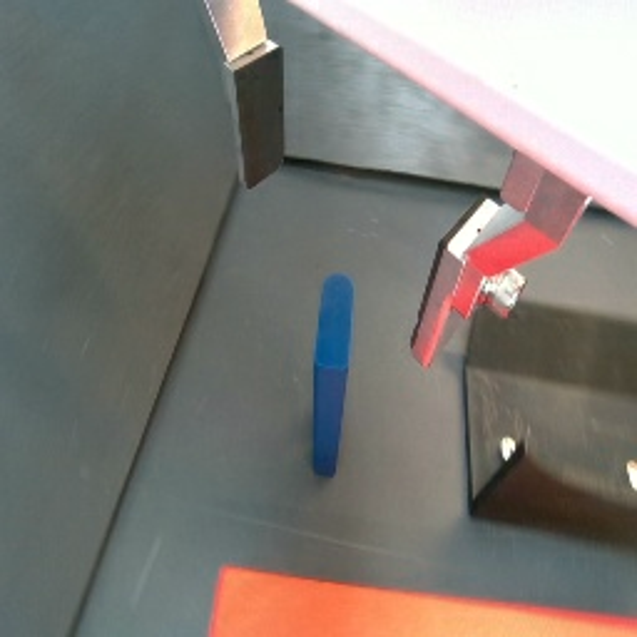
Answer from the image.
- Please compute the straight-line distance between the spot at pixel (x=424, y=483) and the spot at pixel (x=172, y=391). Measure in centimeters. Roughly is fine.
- 17 centimeters.
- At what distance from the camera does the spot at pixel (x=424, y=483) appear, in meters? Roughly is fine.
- 0.24 meters.
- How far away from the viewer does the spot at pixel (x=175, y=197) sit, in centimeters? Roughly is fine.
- 30 centimeters.
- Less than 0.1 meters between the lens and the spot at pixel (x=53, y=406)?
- No.
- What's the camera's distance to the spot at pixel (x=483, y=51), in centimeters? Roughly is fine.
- 7 centimeters.
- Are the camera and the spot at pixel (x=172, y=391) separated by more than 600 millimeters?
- No.
